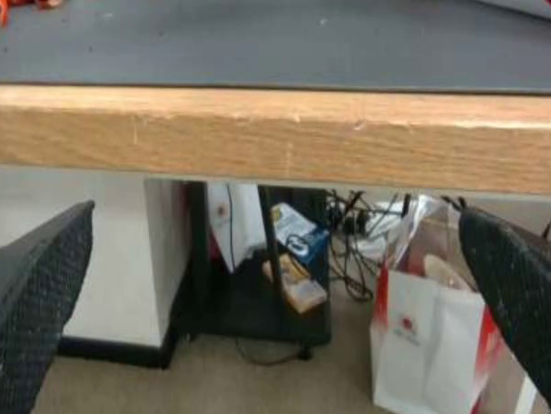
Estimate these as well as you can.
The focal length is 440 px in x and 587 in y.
Give me the range from the camera to the small red-and-white bag at pixel x=428, y=359. Give it in metres.
=> 0.991 m
How far apart are point x=121, y=381 and the small red-and-white bag at pixel x=428, y=359 in real space, point to point in metres?
=> 0.735 m
Which is the closer of the two, point x=49, y=13 or point x=386, y=142?
=> point x=386, y=142
Tell me the distance from the viewpoint to point x=121, y=381. Give it in metres.
=> 1.095 m
Depth to point x=546, y=302, please. Give it in metres.
=> 0.092 m
If you measured straight from point x=49, y=13 to point x=363, y=113 with a ruler, what would you get in metres?
=> 0.318 m
Work out how far point x=461, y=7 is from the camera's viewpoint. Give it in metres.
=> 0.359 m
How far off is point x=368, y=96 from whoever took this picture in metres?
=> 0.198 m
